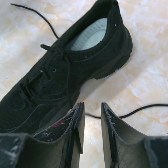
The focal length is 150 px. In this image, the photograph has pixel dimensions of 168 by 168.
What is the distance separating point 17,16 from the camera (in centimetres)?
37.3

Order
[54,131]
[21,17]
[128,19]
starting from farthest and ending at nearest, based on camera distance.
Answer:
[21,17] > [128,19] > [54,131]

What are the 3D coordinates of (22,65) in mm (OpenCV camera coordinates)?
(-130, -39, 332)

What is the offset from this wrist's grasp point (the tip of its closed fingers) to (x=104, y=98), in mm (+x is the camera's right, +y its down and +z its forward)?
(29, 6, 127)

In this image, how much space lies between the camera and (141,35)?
0.294m

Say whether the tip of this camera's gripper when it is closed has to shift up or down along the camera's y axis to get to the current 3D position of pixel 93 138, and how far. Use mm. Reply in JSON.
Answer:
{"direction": "down", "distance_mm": 73}

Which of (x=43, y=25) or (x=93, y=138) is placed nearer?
(x=93, y=138)

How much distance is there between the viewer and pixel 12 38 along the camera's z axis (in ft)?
1.171

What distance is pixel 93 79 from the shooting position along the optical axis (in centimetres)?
29.0

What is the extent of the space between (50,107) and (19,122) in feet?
0.168

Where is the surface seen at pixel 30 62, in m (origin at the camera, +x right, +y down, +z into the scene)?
(-0.112, -0.045, 0.329)

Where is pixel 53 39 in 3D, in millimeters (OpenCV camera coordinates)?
(-65, -96, 333)

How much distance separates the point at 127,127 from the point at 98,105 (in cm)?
19.0

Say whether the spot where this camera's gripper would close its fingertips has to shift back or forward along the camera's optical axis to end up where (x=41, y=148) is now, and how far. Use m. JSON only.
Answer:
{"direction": "back", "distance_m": 0.106}

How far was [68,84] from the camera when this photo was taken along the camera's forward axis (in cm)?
21.4

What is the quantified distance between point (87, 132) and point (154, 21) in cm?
25.4

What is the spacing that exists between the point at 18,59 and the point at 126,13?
252 mm

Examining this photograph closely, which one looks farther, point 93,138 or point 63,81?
point 93,138

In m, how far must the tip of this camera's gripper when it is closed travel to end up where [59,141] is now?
0.092

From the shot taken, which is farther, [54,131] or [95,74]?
[95,74]

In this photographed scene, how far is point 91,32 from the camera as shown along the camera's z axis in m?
0.243

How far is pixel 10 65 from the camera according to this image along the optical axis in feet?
1.110

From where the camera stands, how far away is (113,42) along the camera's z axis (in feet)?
0.703

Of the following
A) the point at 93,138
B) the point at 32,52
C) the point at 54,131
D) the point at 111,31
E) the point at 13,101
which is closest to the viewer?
the point at 54,131

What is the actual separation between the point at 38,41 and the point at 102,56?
18.2 centimetres

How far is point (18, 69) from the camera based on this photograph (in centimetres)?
33.1

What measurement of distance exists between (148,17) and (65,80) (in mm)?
226
